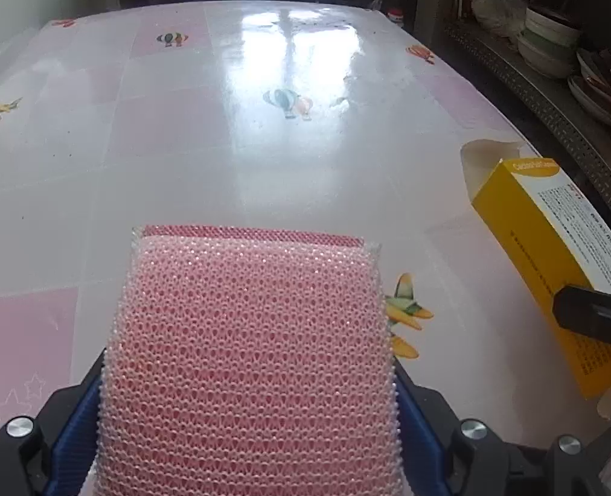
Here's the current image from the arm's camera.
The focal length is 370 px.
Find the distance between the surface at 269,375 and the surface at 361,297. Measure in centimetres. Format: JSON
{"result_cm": 3.4}
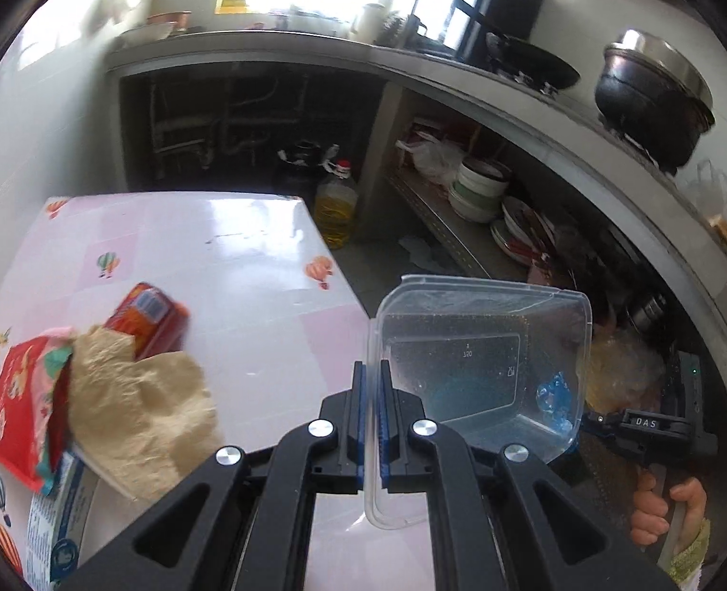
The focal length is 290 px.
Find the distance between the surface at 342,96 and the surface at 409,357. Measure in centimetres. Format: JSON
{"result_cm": 133.8}
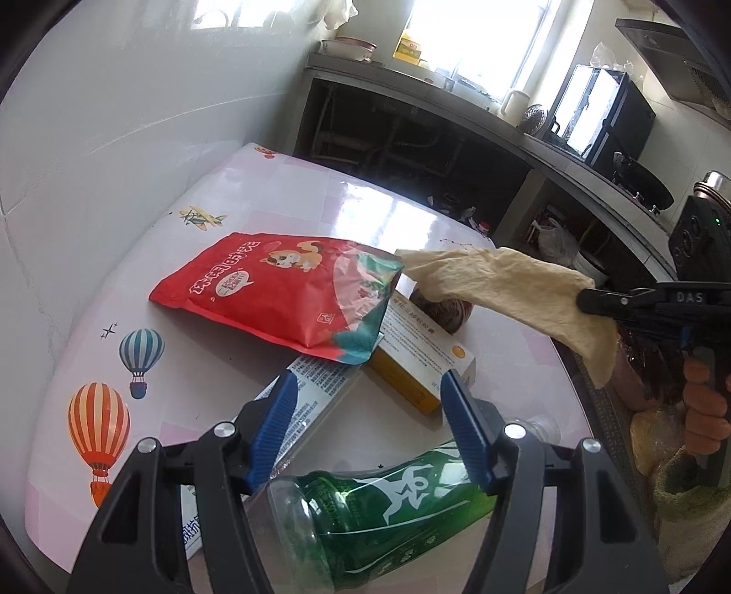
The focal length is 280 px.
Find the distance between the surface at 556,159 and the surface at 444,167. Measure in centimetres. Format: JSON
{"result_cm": 67.1}
